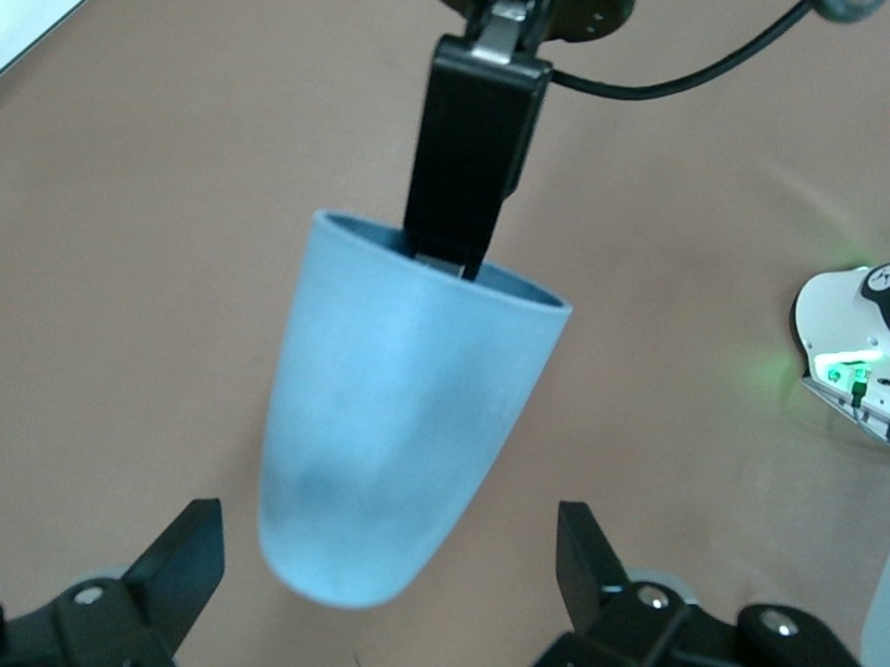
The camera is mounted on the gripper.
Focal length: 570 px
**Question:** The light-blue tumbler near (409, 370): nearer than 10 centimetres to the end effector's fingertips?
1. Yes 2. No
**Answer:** 1

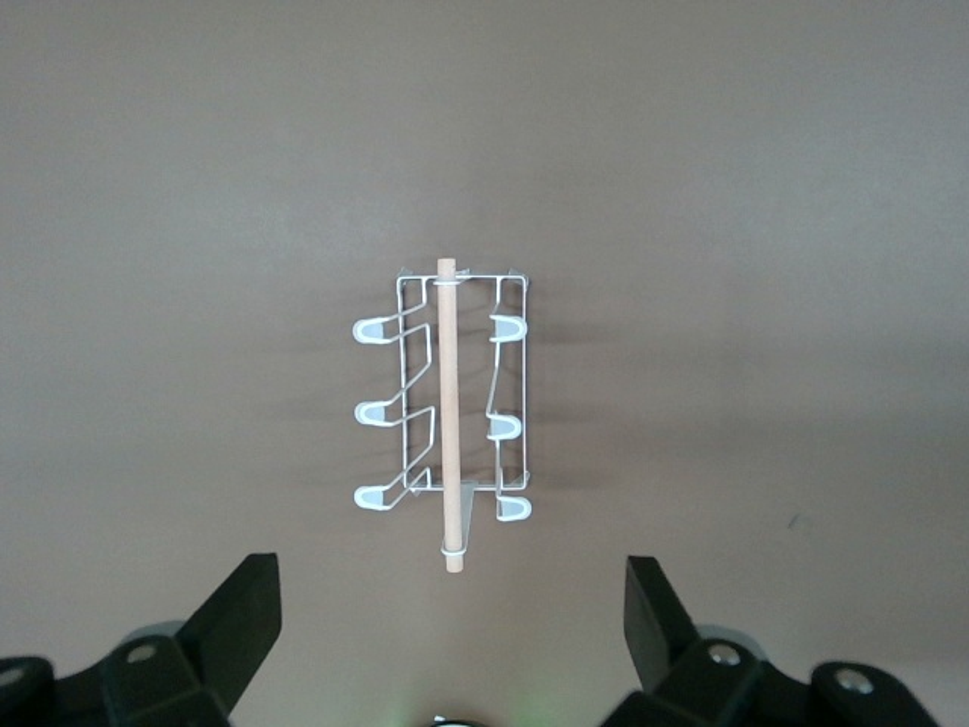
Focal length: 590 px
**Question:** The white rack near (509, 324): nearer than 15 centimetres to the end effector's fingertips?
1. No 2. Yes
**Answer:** 1

